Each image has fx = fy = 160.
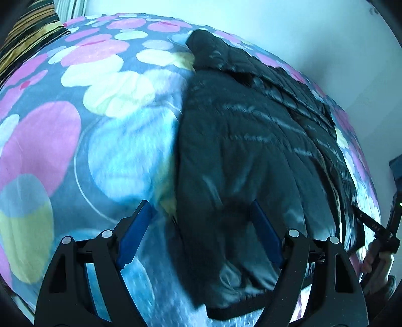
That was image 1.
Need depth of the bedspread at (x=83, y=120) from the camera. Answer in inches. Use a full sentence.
The distance between the camera and the bedspread at (x=83, y=120) comes out to 5.1 in.

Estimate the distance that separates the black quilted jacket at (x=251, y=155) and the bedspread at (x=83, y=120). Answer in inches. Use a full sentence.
As the crow flies, the black quilted jacket at (x=251, y=155) to the bedspread at (x=83, y=120) is 7.2 in.

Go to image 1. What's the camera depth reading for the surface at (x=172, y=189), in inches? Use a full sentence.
In camera coordinates, the surface at (x=172, y=189) has a depth of 4.9 in.

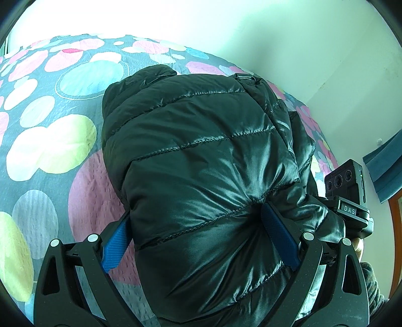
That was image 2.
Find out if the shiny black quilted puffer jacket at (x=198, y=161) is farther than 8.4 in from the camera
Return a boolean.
False

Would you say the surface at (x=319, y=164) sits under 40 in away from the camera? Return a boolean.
True

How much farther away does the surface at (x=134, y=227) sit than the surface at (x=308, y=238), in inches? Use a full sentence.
In this image, the surface at (x=134, y=227) is behind the surface at (x=308, y=238) by roughly 1.0 in.

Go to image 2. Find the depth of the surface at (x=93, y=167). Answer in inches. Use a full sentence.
From the lens, the surface at (x=93, y=167) is about 5.8 in away.

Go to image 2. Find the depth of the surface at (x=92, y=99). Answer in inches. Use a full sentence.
The surface at (x=92, y=99) sits 7.6 in from the camera.

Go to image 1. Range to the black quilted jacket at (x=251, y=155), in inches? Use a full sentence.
The z-distance from the camera to the black quilted jacket at (x=251, y=155) is 5.5 in.

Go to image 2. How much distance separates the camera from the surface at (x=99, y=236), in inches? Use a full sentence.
The distance from the camera to the surface at (x=99, y=236) is 2.5 in.

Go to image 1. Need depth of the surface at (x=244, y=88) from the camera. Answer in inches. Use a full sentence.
As far as I can tell, the surface at (x=244, y=88) is 8.6 in from the camera.

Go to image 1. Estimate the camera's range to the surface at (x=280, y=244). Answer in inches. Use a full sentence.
In camera coordinates, the surface at (x=280, y=244) has a depth of 2.4 in.

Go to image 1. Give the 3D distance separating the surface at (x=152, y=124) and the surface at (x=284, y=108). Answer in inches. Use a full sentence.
Measured point to point, the surface at (x=152, y=124) and the surface at (x=284, y=108) are 9.7 in apart.

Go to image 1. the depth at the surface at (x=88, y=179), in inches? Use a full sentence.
The surface at (x=88, y=179) appears at a camera distance of 4.2 in.

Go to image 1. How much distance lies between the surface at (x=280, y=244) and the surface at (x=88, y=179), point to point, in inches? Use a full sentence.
The surface at (x=280, y=244) and the surface at (x=88, y=179) are 5.7 in apart.

